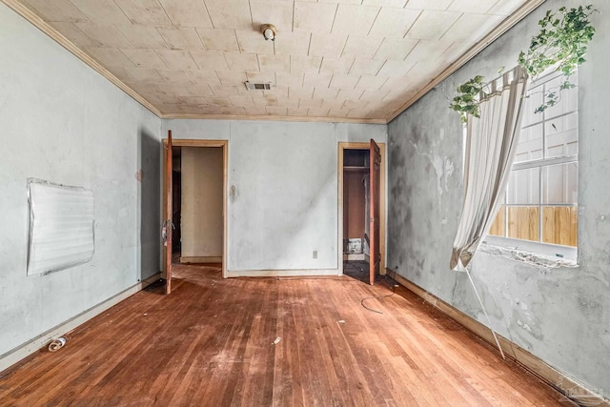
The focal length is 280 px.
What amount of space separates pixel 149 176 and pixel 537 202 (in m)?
4.64

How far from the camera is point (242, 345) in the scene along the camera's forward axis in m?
2.36

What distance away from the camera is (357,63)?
2842 mm

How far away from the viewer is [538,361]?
1928mm

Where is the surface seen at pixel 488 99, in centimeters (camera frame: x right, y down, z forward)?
(153, -87, 231)

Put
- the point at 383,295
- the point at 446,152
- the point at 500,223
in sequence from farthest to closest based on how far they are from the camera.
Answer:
the point at 383,295
the point at 446,152
the point at 500,223

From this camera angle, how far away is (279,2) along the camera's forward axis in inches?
78.7

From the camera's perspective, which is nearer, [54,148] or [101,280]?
[54,148]

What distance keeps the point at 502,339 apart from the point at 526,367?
0.25 metres

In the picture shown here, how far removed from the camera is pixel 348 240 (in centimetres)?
584

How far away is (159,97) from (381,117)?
11.2 ft

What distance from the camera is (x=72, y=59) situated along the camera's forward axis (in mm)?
2604

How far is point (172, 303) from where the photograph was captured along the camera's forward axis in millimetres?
3373

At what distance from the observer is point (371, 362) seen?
6.89 feet

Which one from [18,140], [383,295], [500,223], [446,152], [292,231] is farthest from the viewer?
[292,231]

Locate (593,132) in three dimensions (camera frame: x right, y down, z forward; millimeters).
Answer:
(1687, -413, 1616)

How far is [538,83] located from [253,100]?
312cm

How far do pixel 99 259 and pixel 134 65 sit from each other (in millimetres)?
2123

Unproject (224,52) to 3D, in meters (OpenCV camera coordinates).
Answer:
(-0.78, -1.45, 2.66)

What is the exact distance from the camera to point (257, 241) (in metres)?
4.61

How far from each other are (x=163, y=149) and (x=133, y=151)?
0.83 m

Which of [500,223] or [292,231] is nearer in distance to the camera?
[500,223]

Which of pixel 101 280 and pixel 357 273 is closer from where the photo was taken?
pixel 101 280
